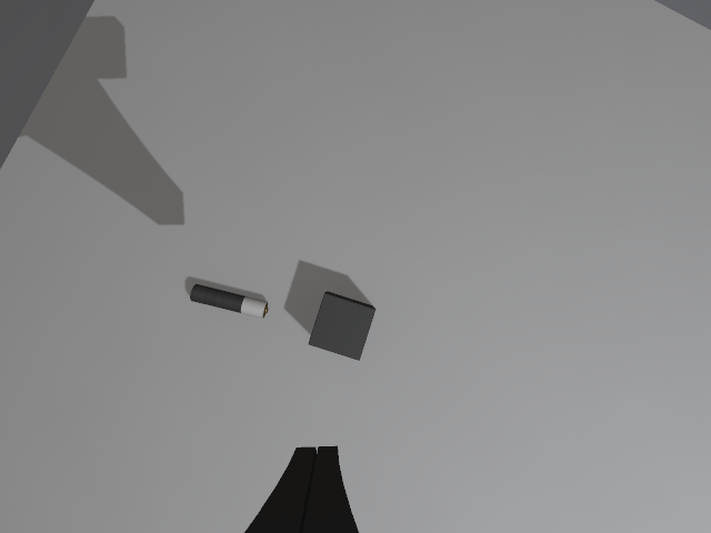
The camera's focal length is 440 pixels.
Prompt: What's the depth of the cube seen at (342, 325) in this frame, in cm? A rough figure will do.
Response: 24 cm

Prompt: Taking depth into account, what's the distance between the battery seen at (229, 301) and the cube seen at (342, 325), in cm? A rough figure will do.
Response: 7 cm

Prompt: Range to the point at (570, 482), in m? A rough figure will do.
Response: 0.27 m

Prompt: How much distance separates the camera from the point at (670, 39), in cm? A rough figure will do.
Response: 28 cm

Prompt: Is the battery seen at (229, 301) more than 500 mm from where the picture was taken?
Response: Nope

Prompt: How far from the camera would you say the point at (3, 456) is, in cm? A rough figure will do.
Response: 26 cm

